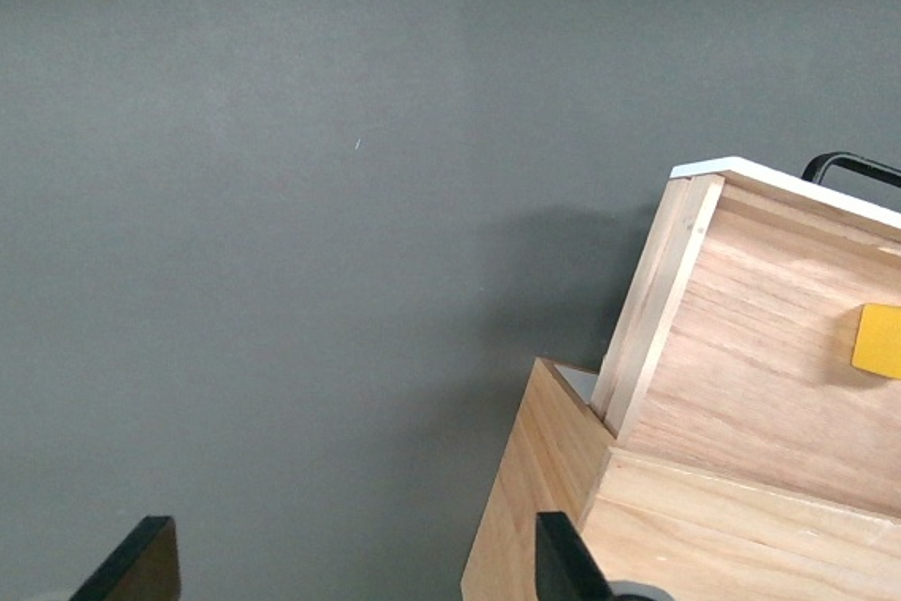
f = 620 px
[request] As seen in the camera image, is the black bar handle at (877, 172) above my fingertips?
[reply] Yes.
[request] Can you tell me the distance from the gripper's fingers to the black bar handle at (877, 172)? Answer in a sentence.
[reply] The black bar handle at (877, 172) lies roughly 447 mm from the fingertips.
